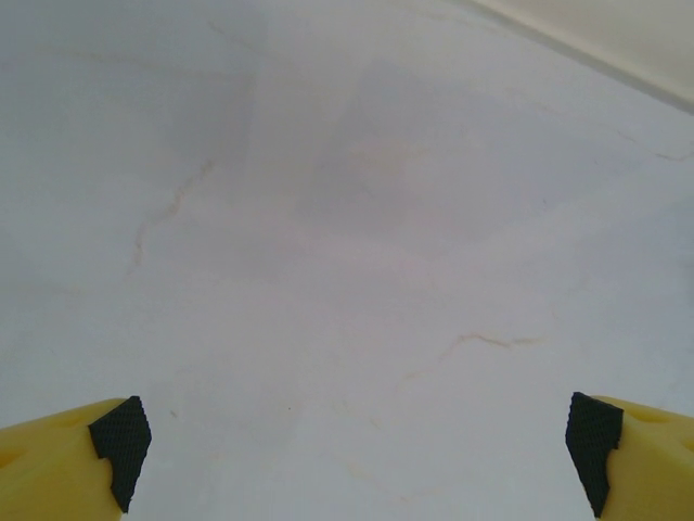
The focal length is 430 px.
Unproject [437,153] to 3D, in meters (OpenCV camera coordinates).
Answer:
(0.071, -0.082, 0.336)

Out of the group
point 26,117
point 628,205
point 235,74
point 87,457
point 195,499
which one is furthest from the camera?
point 628,205

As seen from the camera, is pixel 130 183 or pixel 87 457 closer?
pixel 87 457

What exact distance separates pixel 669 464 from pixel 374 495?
0.752 ft

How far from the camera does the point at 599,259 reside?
35.9cm

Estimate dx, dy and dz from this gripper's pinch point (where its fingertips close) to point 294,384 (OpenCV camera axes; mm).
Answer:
(-35, 43, 169)

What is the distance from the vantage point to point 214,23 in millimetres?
306

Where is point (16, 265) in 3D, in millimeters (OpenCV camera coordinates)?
(-184, 4, 234)

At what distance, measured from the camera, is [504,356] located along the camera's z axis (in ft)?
1.018

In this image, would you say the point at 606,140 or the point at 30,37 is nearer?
the point at 30,37

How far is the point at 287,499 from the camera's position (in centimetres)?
24.6

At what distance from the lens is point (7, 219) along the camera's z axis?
23.8 centimetres

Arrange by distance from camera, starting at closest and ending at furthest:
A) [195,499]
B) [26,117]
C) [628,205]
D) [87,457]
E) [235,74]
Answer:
[87,457] → [195,499] → [26,117] → [235,74] → [628,205]

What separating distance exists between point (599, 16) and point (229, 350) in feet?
1.456

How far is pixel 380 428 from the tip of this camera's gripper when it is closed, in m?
0.194

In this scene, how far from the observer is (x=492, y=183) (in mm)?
345

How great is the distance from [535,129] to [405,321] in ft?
0.711

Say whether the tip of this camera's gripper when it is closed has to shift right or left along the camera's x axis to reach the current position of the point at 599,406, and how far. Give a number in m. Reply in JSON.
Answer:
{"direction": "right", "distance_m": 0.047}

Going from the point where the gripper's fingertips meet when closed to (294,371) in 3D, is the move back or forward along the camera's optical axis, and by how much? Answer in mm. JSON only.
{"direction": "forward", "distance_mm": 171}

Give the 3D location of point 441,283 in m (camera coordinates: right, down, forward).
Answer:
(0.068, 0.019, 0.309)

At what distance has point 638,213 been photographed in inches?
15.25

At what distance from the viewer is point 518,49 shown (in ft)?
1.289

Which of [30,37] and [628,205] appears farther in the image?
[628,205]

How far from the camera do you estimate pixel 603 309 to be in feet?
1.142

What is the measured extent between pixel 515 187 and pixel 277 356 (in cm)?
23.5

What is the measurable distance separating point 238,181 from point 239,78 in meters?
0.079

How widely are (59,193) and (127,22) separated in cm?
12.9
